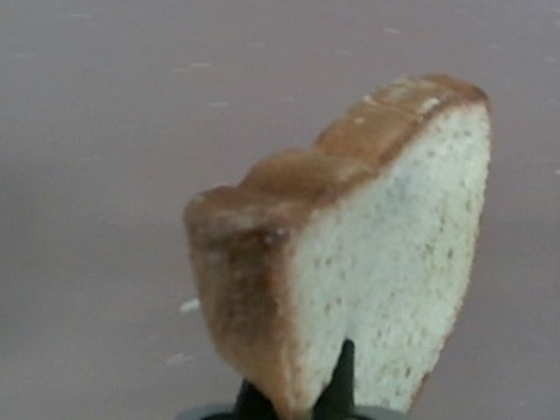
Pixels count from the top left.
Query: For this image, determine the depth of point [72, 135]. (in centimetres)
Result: approx. 41.5 cm
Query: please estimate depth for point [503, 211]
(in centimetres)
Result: approx. 48.5 cm
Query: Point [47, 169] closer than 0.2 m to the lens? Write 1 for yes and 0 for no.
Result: 0
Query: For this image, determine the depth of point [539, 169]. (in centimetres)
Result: approx. 48.3 cm
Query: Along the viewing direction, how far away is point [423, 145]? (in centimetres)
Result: approx. 14.9 cm
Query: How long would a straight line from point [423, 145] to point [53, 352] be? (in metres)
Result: approx. 0.357 m
